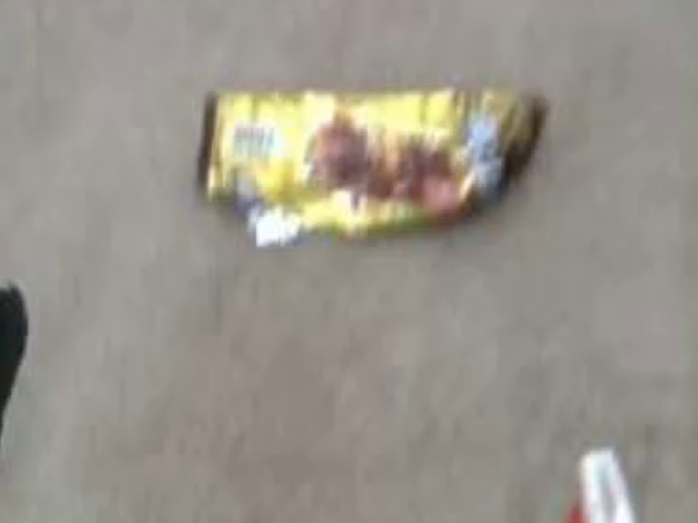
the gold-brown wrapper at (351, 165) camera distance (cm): 52.8
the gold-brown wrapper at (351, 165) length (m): 0.189
